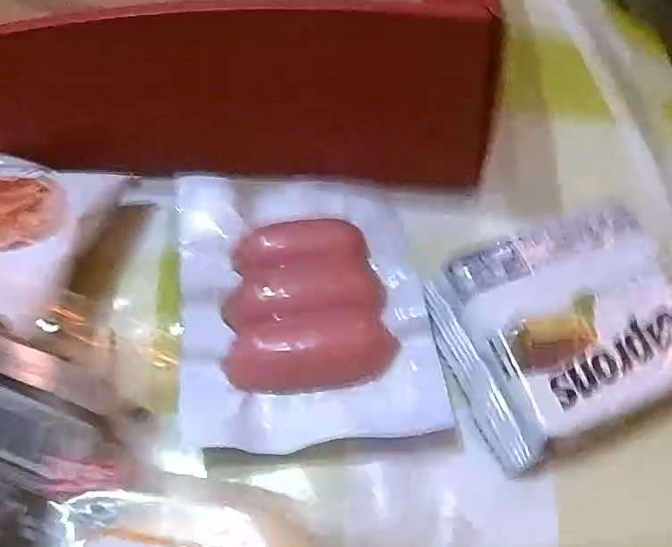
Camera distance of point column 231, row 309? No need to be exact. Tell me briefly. 182 millimeters or so.
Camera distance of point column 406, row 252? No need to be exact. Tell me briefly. 198 millimeters or so.
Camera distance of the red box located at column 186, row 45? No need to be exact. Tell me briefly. 175 millimeters or so.
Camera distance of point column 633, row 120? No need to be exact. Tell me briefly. 241 millimeters or so.
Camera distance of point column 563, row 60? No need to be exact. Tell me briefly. 260 millimeters or so.
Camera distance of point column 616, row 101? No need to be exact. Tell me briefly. 245 millimeters or so.
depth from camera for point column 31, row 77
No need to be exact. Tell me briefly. 186 millimeters from the camera.
